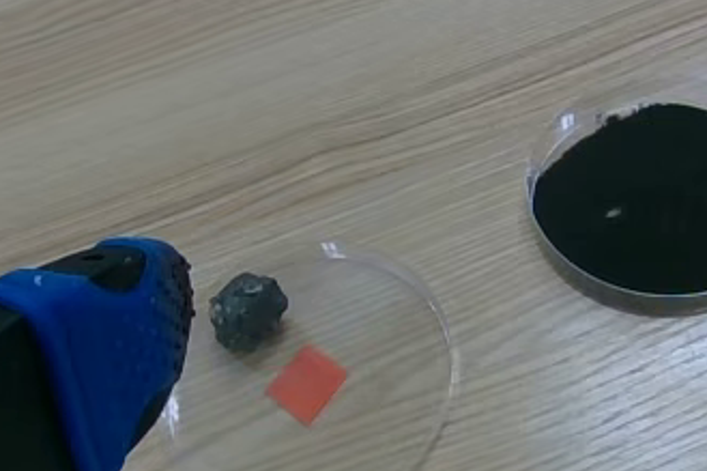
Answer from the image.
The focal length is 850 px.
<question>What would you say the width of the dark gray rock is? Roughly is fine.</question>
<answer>Approx. 1in.</answer>
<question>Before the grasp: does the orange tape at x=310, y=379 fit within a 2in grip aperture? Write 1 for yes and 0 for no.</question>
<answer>1</answer>
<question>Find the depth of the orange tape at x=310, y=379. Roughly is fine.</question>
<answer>Approx. 10in.</answer>
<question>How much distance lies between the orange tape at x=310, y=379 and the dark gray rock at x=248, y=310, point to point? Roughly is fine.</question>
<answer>Approx. 1in.</answer>
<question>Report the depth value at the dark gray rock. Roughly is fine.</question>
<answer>Approx. 10in.</answer>
